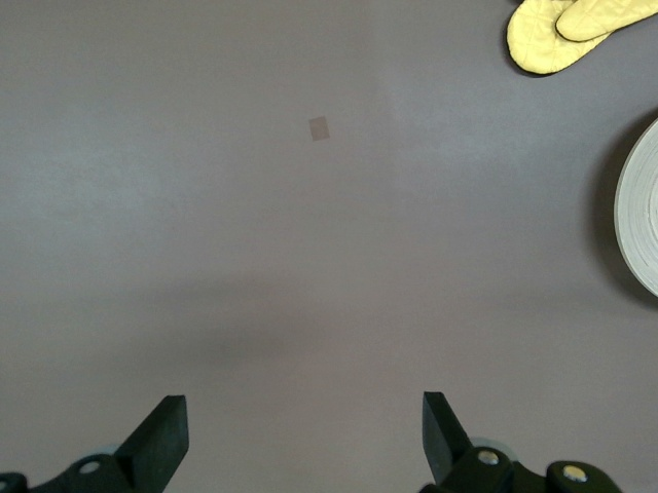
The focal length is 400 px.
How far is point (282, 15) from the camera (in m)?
0.529
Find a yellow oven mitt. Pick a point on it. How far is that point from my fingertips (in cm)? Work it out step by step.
Where the fingertips would meet: at (307, 401), depth ≈ 16.4 cm
Yellow oven mitt: at (588, 20), depth ≈ 49.3 cm
Forward = object depth - fingertip depth = 49.3 - 16.4 = 32.9 cm
Right of the fingertips ≈ 33.0 cm
Down from the fingertips ≈ -35.1 cm
Total distance = √(forward² + right² + down²) = √(32.9² + 33.0² + (-35.1)²) = 58.3 cm
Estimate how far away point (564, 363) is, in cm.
57.5
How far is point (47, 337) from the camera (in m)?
0.599
